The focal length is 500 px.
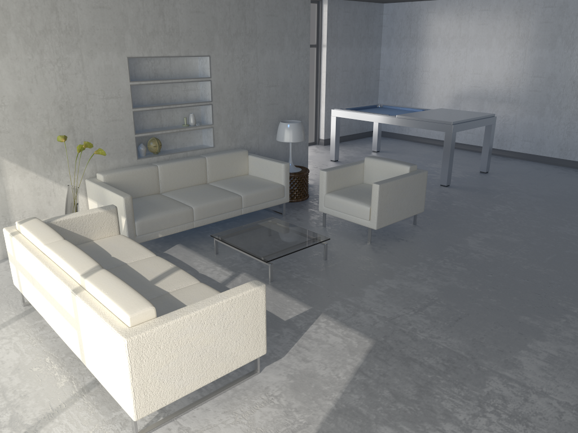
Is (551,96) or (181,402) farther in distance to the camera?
(551,96)

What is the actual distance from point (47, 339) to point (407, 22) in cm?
824

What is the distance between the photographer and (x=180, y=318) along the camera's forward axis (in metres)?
2.34

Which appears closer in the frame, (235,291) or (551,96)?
(235,291)

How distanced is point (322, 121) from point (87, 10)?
17.5 ft

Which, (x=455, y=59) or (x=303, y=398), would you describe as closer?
(x=303, y=398)

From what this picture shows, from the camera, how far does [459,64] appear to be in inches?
339

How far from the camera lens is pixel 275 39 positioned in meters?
5.85

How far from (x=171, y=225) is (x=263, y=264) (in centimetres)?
92

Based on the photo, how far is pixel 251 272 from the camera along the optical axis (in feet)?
13.7

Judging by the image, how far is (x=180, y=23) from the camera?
4.99 metres

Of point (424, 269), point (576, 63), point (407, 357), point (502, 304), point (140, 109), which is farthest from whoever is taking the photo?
point (576, 63)

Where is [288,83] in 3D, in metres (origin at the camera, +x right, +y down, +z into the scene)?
(0.00, -1.64, 6.15)

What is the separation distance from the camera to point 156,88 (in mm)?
5220

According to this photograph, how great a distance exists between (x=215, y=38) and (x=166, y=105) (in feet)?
2.98

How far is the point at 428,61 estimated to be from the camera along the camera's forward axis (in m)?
9.03

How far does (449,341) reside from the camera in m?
3.20

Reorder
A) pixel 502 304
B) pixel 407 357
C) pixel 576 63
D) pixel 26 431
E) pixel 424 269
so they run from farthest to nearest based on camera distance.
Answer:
1. pixel 576 63
2. pixel 424 269
3. pixel 502 304
4. pixel 407 357
5. pixel 26 431

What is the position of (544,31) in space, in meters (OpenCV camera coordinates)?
(3.84, -2.78, 7.52)

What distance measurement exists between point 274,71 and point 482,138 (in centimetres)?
440

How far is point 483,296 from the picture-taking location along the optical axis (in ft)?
12.4

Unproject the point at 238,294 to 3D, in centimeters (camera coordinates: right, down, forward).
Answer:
(-26, 40, 256)

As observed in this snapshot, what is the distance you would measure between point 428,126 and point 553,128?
2503mm
